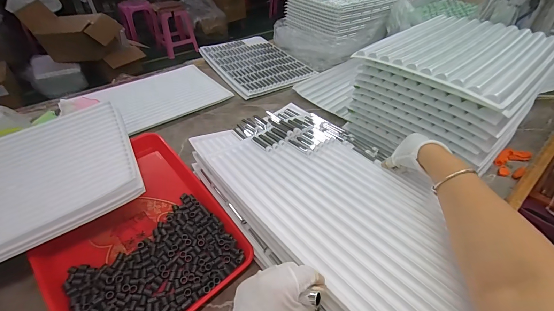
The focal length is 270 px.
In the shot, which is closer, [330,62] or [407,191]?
[407,191]

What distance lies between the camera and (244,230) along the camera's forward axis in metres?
0.53

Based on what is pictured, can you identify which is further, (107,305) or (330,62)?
(330,62)

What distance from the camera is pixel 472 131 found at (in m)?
0.52

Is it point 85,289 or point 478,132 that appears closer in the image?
point 85,289

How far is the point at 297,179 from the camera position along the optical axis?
512mm

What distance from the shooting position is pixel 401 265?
1.229 feet

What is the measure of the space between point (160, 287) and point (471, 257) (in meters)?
0.47

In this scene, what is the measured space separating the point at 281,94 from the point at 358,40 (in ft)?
1.35

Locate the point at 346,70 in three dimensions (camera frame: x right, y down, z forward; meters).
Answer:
(0.263, -0.325, 1.043)

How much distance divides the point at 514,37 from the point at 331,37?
626 mm

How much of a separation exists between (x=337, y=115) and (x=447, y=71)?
422 mm

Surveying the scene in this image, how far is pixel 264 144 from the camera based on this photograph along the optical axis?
59.3 centimetres

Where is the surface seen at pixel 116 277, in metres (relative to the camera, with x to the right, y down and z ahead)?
(-0.278, 0.211, 0.476)

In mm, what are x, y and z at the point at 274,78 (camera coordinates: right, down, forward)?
(-10, -303, 1083)

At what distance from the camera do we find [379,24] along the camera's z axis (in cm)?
121.6

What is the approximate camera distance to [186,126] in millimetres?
884

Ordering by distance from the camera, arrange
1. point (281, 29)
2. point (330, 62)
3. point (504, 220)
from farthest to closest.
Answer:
point (281, 29)
point (330, 62)
point (504, 220)

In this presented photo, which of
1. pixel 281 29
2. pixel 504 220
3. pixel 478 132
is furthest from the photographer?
pixel 281 29

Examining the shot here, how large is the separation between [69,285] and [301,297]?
0.41 m

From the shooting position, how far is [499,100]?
1.489ft

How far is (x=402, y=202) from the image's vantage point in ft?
1.50

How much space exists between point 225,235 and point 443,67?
1.745ft
